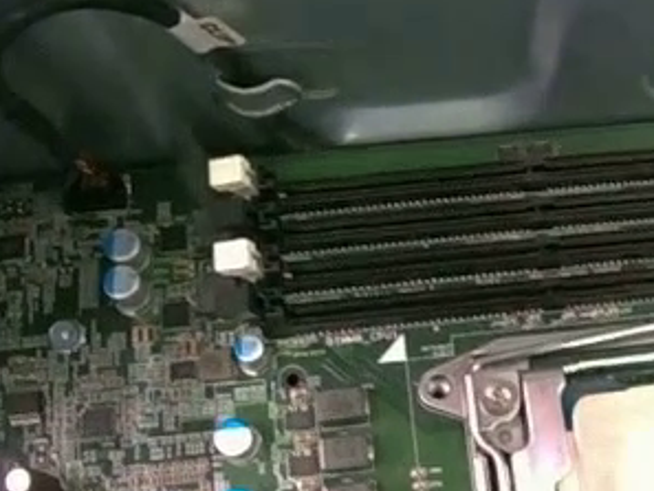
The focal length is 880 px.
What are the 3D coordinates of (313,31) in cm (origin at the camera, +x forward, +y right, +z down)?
(18.8, -0.2, -4.3)

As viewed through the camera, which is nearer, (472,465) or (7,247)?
(472,465)

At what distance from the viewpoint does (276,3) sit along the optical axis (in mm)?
179

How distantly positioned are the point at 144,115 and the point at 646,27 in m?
0.11

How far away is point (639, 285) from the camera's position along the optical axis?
195mm

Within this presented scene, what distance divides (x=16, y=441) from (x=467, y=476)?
9.8cm

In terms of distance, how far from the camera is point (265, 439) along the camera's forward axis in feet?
0.63

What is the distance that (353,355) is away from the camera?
19.8cm

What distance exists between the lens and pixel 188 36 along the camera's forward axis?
0.18 metres

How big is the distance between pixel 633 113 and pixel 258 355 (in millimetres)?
108

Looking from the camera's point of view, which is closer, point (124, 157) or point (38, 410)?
point (38, 410)

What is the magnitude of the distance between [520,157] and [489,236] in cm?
2.2

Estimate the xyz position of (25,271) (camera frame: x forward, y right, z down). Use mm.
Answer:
(214, -68, 7)

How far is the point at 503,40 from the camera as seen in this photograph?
0.19m

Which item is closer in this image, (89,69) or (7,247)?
(89,69)

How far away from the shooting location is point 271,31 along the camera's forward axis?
0.616ft

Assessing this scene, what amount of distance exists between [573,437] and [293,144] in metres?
0.10

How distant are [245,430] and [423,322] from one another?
0.153 ft

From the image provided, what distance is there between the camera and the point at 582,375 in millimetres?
186

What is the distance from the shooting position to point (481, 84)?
8.12 inches

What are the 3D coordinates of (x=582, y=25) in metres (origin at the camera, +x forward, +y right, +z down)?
(0.185, 0.054, -0.046)
